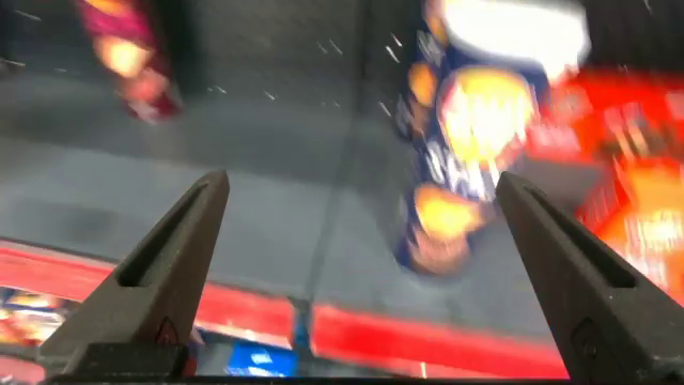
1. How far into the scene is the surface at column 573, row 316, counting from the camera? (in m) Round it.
0.08
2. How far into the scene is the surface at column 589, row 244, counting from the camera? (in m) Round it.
0.09
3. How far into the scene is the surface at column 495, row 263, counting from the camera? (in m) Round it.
0.30
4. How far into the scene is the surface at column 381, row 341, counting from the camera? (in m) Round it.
0.27
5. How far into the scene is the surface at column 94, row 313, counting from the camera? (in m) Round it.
0.07
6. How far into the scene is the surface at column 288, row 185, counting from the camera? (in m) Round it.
0.37
